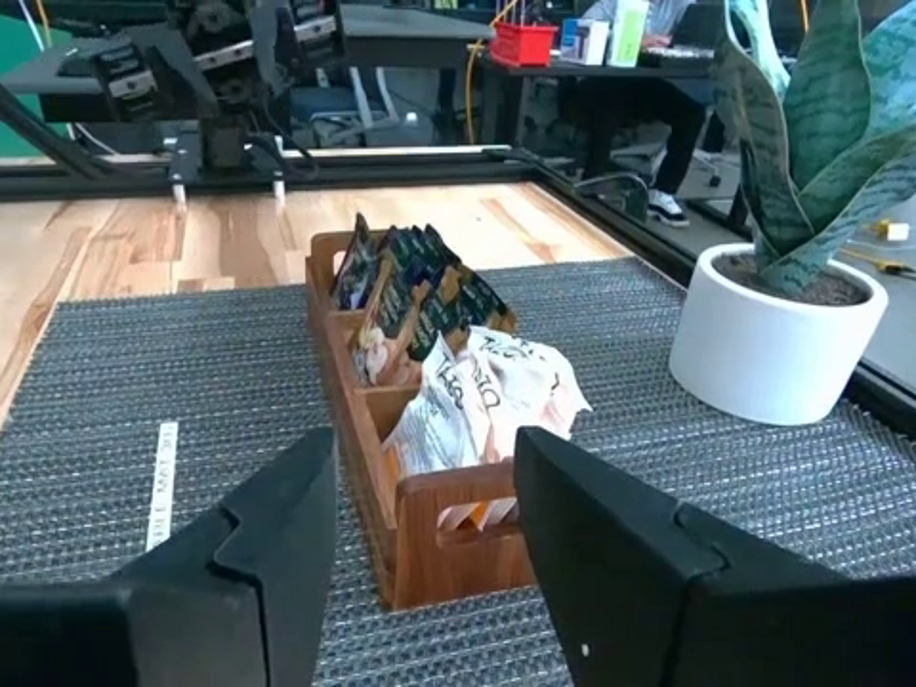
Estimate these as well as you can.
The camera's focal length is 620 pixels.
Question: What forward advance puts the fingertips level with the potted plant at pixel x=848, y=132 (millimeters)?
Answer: 213 millimeters

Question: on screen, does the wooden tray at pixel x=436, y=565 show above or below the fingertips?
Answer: Below

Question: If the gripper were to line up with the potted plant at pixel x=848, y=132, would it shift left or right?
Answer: Right

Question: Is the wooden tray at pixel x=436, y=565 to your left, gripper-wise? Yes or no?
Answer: No

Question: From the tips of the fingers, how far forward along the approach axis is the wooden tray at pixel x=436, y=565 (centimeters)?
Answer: 9.5 centimeters

